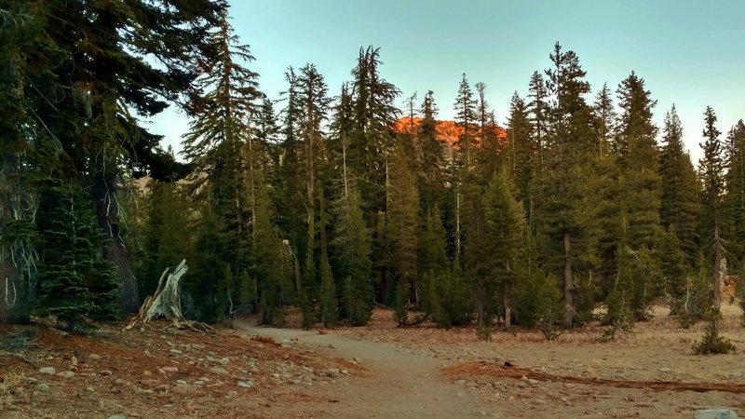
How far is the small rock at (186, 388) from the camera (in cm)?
865.2
